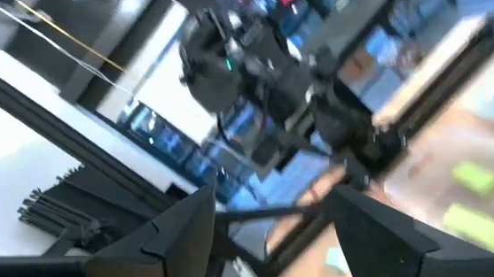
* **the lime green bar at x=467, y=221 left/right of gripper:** right
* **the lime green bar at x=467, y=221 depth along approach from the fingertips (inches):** 8.3
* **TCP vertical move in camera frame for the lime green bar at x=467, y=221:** down
